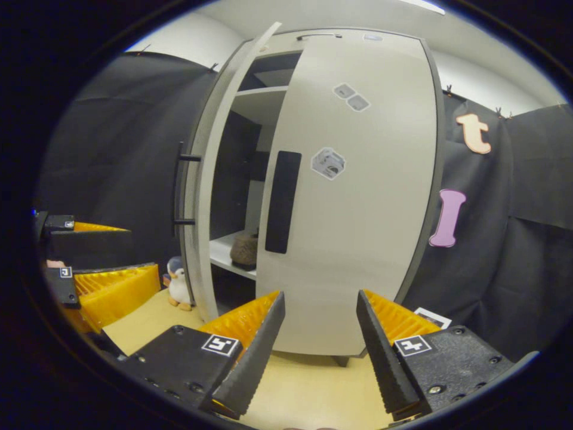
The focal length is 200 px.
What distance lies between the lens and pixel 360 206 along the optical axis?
0.22 m

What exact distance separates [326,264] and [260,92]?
0.42 metres

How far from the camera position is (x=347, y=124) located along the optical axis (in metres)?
0.20

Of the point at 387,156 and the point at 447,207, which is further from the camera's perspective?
the point at 447,207

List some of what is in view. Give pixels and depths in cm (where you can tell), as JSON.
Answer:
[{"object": "wooden floor", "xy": [305, 388]}, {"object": "small penguin toy", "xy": [177, 285], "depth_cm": 53.4}]

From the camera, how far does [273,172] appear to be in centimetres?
21.8

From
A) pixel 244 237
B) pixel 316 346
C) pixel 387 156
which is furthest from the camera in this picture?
pixel 244 237

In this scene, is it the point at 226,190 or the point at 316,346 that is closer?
the point at 316,346

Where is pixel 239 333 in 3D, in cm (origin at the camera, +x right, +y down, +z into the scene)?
(-3.0, 7.4, 8.6)

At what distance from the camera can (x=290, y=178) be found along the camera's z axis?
0.707 feet

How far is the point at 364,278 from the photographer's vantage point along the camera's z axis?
0.770ft

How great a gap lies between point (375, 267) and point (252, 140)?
24.18 inches

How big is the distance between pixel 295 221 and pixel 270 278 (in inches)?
3.78

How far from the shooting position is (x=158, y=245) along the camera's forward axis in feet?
2.46

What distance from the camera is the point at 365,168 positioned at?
0.21m

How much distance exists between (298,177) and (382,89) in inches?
7.63

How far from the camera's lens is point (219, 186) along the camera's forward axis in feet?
1.77

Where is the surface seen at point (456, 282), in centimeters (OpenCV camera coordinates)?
(85.1, 40.1, 62.3)
